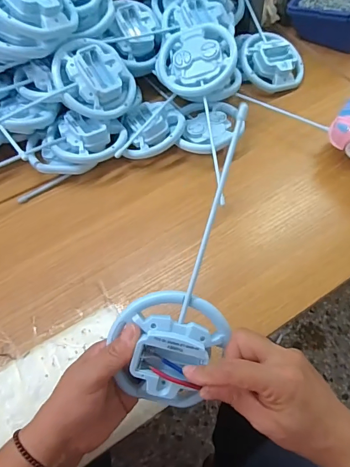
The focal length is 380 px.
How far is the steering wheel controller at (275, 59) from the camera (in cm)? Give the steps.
Opposite edges: (239, 63), (303, 63)
True span: about 10.2 cm
Span in pixels = 303 - 239 = 64 px
Depth = focal length * true span / span in pixels = 380 * 10.2 / 64 = 60.6 cm
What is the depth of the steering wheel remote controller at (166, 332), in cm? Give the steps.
Opposite edges: (247, 109), (118, 386)
True span: about 24.3 cm
Span in pixels = sqrt((247 - 118)^2 + (386 - 109)^2) = 306 px
Depth = focal length * true span / span in pixels = 380 * 24.3 / 306 = 30.2 cm
